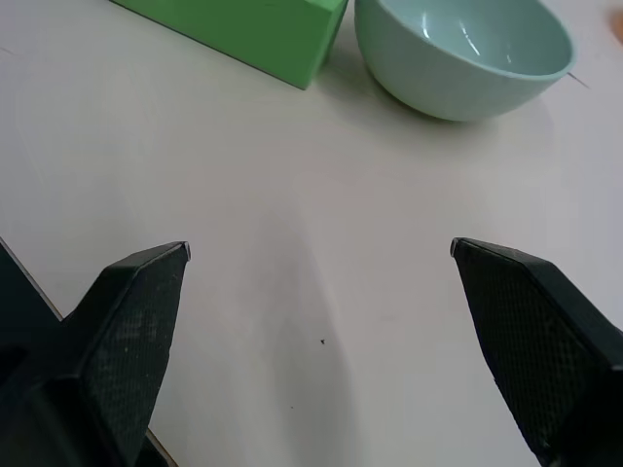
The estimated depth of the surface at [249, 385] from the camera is 14.1cm.
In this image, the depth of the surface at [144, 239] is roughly 15.9cm.
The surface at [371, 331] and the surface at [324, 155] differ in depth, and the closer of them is the surface at [371, 331].
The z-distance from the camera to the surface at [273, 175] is 19.8cm.
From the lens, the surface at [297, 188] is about 19.6cm away.
